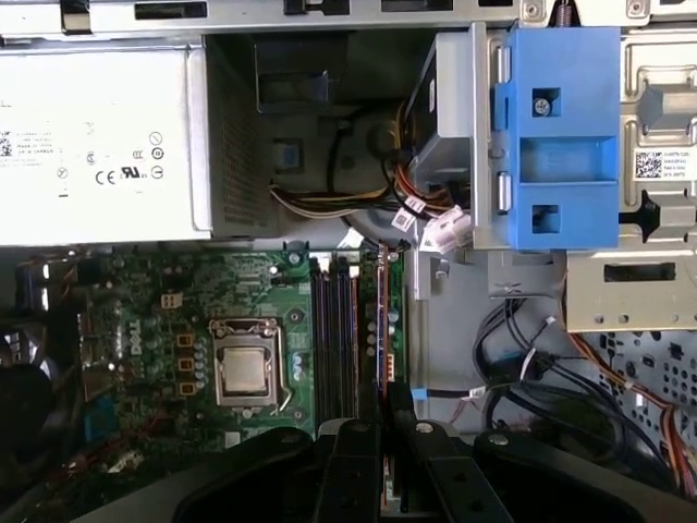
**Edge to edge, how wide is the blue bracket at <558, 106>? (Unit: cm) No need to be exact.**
approximately 4 cm

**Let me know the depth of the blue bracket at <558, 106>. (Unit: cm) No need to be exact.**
approximately 16 cm

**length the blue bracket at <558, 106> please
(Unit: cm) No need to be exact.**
approximately 8 cm

